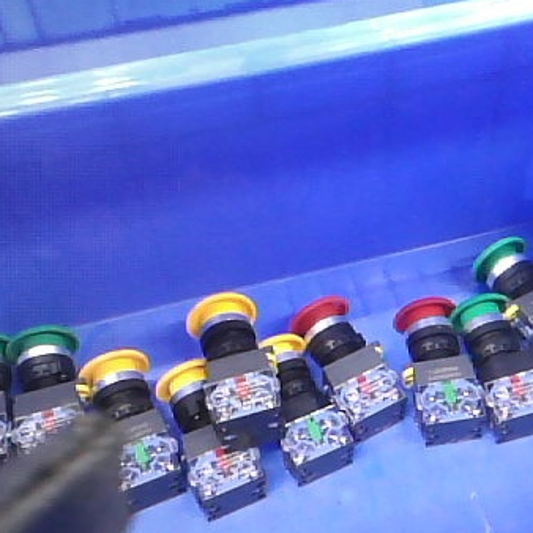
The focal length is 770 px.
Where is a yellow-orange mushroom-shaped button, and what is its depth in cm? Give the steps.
Position in the image: (221, 303)
Edge pixels: (186, 322), (252, 302)
Size in the image = sqrt((252 - 186)^2 + (322 - 302)^2) = 69 px
Actual size: about 3.7 cm
Distance from the camera = focal length * actual size / size in the image = 770 * 3.7 / 69 = 41.3 cm
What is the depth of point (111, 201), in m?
0.407
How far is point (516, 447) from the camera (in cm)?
42.1
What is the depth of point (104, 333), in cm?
46.9
